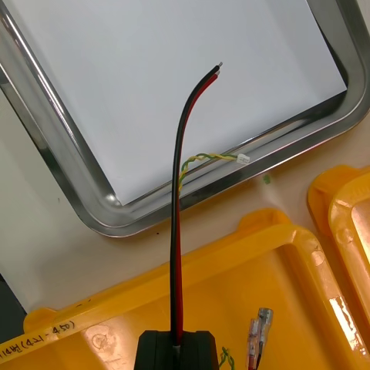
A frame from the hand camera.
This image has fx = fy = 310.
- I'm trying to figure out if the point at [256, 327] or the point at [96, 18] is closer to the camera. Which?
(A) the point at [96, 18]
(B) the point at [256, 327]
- A
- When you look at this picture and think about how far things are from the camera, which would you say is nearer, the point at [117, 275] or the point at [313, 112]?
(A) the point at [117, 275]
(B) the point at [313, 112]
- B
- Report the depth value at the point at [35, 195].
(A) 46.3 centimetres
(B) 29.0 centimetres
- B
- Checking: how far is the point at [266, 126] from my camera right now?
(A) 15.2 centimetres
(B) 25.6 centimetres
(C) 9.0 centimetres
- B
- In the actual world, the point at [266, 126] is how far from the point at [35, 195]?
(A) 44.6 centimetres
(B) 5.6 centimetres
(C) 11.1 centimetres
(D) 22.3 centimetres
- D
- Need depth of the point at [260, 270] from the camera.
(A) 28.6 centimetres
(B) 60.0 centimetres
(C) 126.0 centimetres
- A
